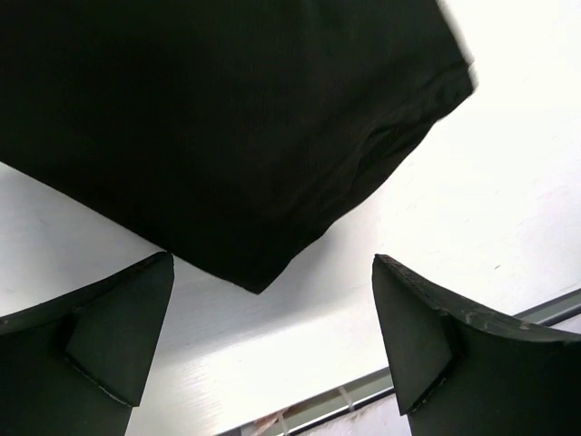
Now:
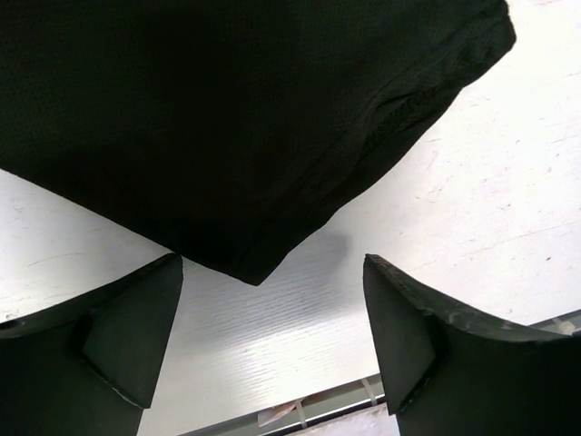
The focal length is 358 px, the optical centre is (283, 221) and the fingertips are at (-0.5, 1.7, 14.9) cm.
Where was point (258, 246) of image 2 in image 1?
[264, 256]
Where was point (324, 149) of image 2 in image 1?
[328, 169]
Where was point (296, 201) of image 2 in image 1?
[300, 214]
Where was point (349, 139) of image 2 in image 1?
[348, 161]
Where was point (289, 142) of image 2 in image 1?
[299, 162]
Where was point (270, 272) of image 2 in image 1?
[271, 281]
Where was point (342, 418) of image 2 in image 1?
[323, 426]
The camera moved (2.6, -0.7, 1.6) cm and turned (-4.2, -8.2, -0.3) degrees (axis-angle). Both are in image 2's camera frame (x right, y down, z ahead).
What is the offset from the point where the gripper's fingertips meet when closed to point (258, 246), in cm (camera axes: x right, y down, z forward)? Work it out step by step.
Same point in image 1: (264, 256)
Lens distortion: small
Corrected for the turn = (264, 256) rotated by (4.2, 8.2, 0.3) degrees = (315, 230)
Disparity in x = 315 - 258 = 57 px
Pixels from centre = 315 - 283 = 32 px
Depth = (focal length * move right - pixels from centre * move ahead) / disparity = (358 * 2.6 - 32 * 1.6) / 57 = (930.8 - 51.2) / 57 = 879.6 / 57 = 15.4 cm
Right of the camera = (x - centre x) * depth / focal length = (258 - 283) * 15.4 / 358 = -1.1 cm
Down from the camera = (y - centre y) * depth / focal length = (246 - 221) * 15.4 / 358 = 1.1 cm
Offset = (right, down, depth) - fingertips = (-1.1, 1.1, 15.4) - (-0.5, 1.7, 14.9) = (-0.6, -0.6, 0.5) cm
If I closed now, would that point be between the fingertips? maybe
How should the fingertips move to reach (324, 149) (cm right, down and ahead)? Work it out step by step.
Same point in image 1: (328, 169)
Lens distortion: small
Corrected for the turn = (328, 169) rotated by (4.2, 8.2, 0.3) degrees = (383, 140)
Disparity in x = 383 - 324 = 59 px
Pixels from centre = 383 - 283 = 100 px
Depth = (focal length * move right - pixels from centre * move ahead) / disparity = (358 * 2.6 - 100 * 1.6) / 59 = (930.8 - 160) / 59 = 770.8 / 59 = 13.1 cm
Right of the camera = (x - centre x) * depth / focal length = (324 - 283) * 13.1 / 358 = 1.5 cm
Down from the camera = (y - centre y) * depth / focal length = (149 - 221) * 13.1 / 358 = -2.6 cm
Offset = (right, down, depth) - fingertips = (1.5, -2.6, 13.1) - (-0.5, 1.7, 14.9) = (2.0, -4.3, -1.8) cm
If I closed now, would that point be between the fingertips? no
